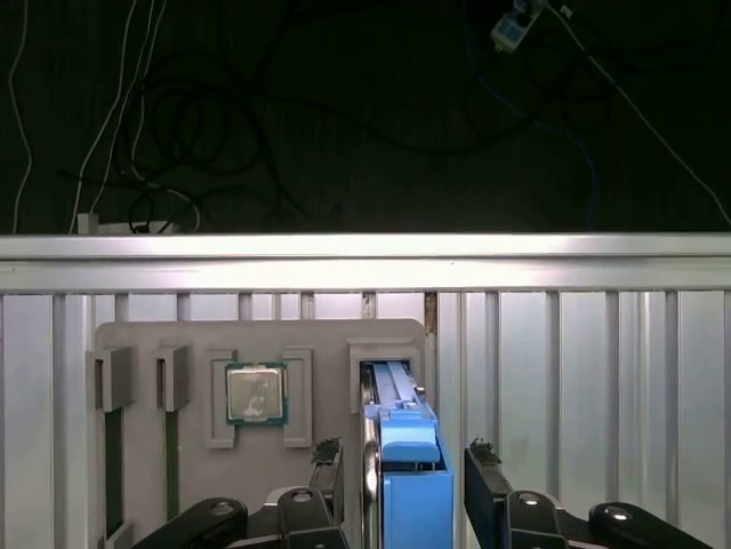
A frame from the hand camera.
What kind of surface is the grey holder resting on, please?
It is resting on a ribbed, silvery metal surface.

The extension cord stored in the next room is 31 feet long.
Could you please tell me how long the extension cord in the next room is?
The extension cord is 31 feet long.

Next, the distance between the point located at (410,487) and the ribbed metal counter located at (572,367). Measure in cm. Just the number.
20.3

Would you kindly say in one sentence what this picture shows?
It shows a gripper reaching towards a blue object in a grey holder that also holds a square chip and some thin pieces.

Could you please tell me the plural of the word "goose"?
Geese

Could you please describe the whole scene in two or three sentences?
A grey holder sits on a ribbed metal surface, with a square chip, two thin upright pieces in slots and a blue object with a shiny metal side. The dark jaws of a gripper come in from the bottom, on either side of the blue object. Beyond the metal edge is a dark area with loose cables.

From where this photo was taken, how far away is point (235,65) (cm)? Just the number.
110.3

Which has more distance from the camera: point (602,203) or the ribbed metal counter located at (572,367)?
point (602,203)

